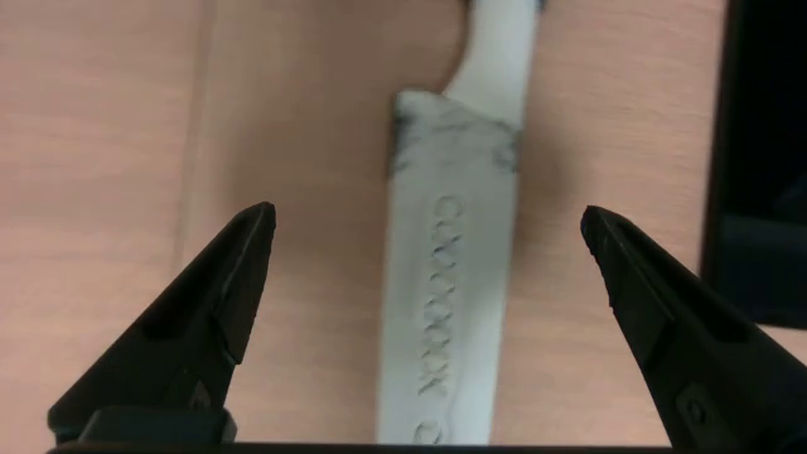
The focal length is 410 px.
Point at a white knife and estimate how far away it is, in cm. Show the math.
Location: (458, 126)
Opposite edges: (389, 213), (512, 227)
Apparent size = √((512 - 389)² + (227 - 213)²) = 124 px
Physical size ≈ 4.4 cm
Depth = focal length · physical size / apparent size = 410 · 4.4 / 124 = 14.5 cm
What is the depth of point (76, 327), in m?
0.142
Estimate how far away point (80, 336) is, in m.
0.142
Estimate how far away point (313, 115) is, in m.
0.148
